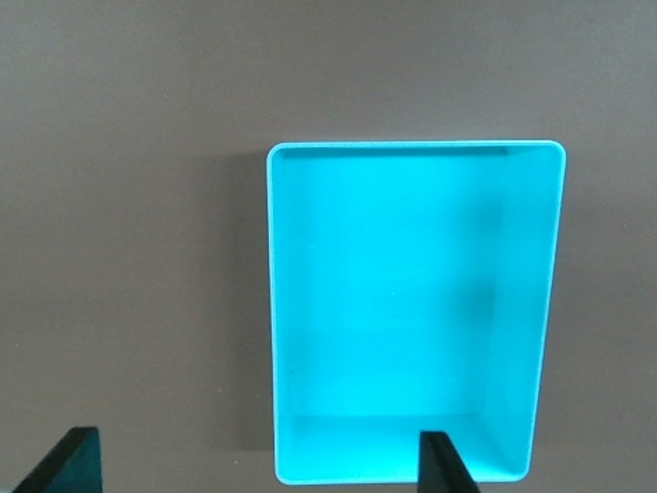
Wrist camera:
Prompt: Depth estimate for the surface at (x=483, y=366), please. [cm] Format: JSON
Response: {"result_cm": 59.4}

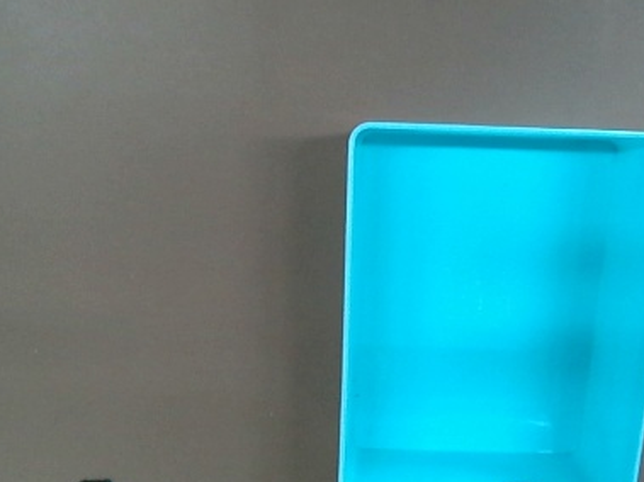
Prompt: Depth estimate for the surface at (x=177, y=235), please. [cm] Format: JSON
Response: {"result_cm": 58.5}

